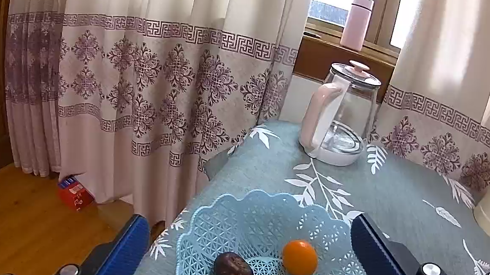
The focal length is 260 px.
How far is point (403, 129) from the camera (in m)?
0.634
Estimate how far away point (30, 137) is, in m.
1.003
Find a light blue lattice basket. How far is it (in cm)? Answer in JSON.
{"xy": [254, 225], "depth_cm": 29.1}
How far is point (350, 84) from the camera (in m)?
0.448
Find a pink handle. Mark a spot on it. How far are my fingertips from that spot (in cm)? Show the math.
Where the fingertips would meet: at (247, 213), depth ≈ 13.1 cm
Pink handle: at (326, 92), depth ≈ 42.9 cm
Ahead = object depth - fingertip depth = 42.9 - 13.1 = 29.8 cm
Right of the fingertips ≈ 13.6 cm
Down from the fingertips ≈ -12.6 cm
Total distance = √(ahead² + right² + down²) = √(29.8² + 13.6² + (-12.6)²) = 35.1 cm
